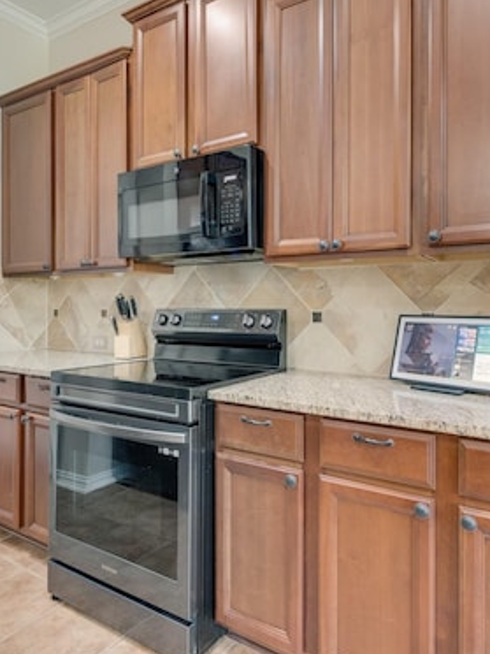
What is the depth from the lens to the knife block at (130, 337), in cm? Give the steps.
Opposite edges: (132, 318), (132, 359)
Actual span across the line of sight ~ 21.9 cm
Span in pixels = 359 - 318 = 41 px
Focal length ~ 470 px
Depth = focal length * actual span / span in pixels = 470 * 21.9 / 41 = 251.0 cm
